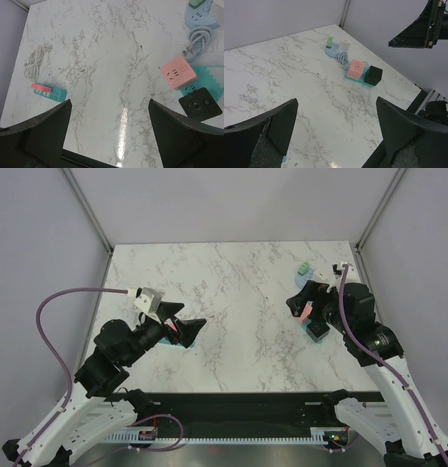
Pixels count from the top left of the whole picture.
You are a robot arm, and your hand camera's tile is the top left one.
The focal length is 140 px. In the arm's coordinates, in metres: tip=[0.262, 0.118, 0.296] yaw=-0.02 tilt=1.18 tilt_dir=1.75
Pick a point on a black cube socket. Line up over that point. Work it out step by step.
Black cube socket: pixel (200, 104)
Where the gripper would land: (152, 114)
Gap right in the image ≈ 0.111 m
Gap up in the image ≈ 0.012 m
Image right, in the arm's axes = (cos(yaw), sin(yaw)) = (cos(-0.02), sin(-0.02)) = (1.000, -0.020)
Image up, in the arm's axes = (-sin(yaw), cos(yaw)) = (0.020, 1.000)
Move = gap right × image right + gap up × image up = 0.111 × (1.000, -0.020) + 0.012 × (0.020, 1.000) = (0.111, 0.010) m
New position = tip + move = (0.262, 0.118) + (0.111, 0.010) = (0.373, 0.128) m
Length of the move = √(0.111² + 0.010²) = 0.111 m
Lined up before the move (within 0.02 m)? 0.111 ≥ 0.02, so no
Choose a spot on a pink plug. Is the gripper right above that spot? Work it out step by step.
Pink plug: pixel (49, 91)
Where the gripper would land: (152, 114)
Gap right in the image ≈ -0.373 m
Gap up in the image ≈ 0.096 m
Image right, in the arm's axes = (cos(yaw), sin(yaw)) = (cos(-0.02), sin(-0.02)) = (1.000, -0.020)
Image up, in the arm's axes = (-sin(yaw), cos(yaw)) = (0.020, 1.000)
Move = gap right × image right + gap up × image up = -0.373 × (1.000, -0.020) + 0.096 × (0.020, 1.000) = (-0.371, 0.103) m
New position = tip + move = (0.262, 0.118) + (-0.371, 0.103) = (-0.109, 0.221) m
Length of the move = √((-0.371)² + 0.103²) = 0.385 m
Lined up (within 0.02 m)? 0.385 ≥ 0.02, so no
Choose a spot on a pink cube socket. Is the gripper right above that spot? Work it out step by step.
Pink cube socket: pixel (177, 73)
Where the gripper would land: (152, 114)
Gap right in the image ≈ 0.078 m
Gap up in the image ≈ 0.086 m
Image right, in the arm's axes = (cos(yaw), sin(yaw)) = (cos(-0.02), sin(-0.02)) = (1.000, -0.020)
Image up, in the arm's axes = (-sin(yaw), cos(yaw)) = (0.020, 1.000)
Move = gap right × image right + gap up × image up = 0.078 × (1.000, -0.020) + 0.086 × (0.020, 1.000) = (0.080, 0.084) m
New position = tip + move = (0.262, 0.118) + (0.080, 0.084) = (0.342, 0.202) m
Length of the move = √(0.080² + 0.084²) = 0.116 m
Lined up (within 0.02 m)? 0.116 ≥ 0.02, so no
